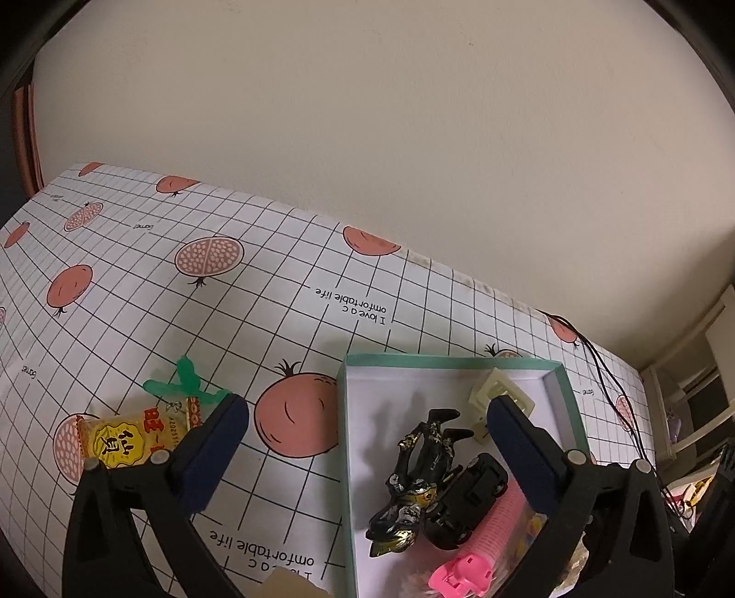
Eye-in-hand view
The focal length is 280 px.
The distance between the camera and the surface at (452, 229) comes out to 34.3 centimeters.
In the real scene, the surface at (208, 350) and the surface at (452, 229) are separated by 31.0 centimeters, point to point.
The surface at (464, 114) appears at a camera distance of 23.7 centimeters.
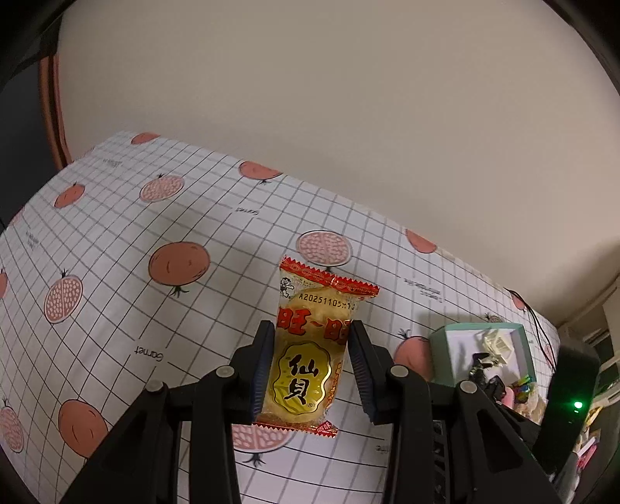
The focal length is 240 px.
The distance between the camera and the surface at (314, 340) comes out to 11.6 centimeters.
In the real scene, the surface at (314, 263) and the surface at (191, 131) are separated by 36.8 centimeters, point to point.
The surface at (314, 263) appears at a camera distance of 28.2 centimeters.
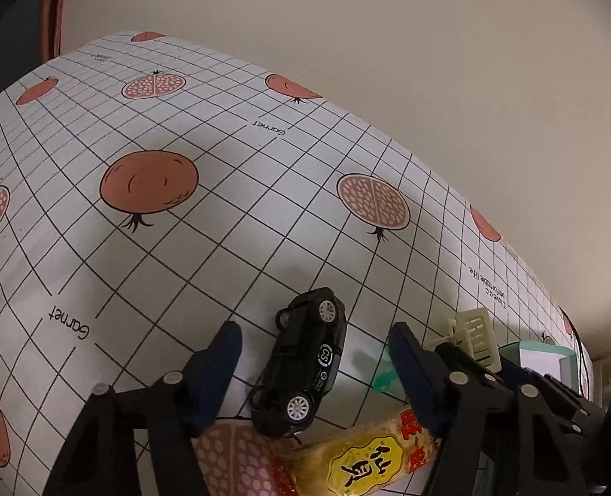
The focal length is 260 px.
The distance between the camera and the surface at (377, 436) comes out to 9.5 centimeters.
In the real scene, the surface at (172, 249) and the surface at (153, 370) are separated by 6.7 centimeters, point to point.
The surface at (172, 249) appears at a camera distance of 13.6 centimeters.
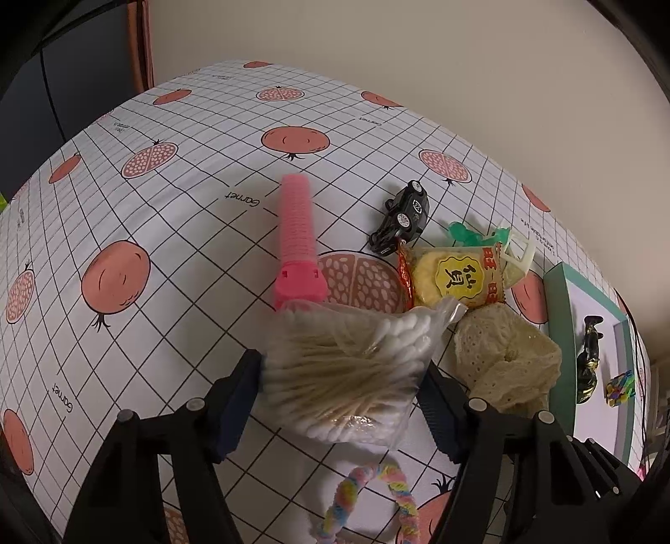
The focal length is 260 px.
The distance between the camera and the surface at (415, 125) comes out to 30.6 centimeters.
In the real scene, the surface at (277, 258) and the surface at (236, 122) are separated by 20.7 centimeters, point to point.
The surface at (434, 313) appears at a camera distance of 9.5 centimeters.
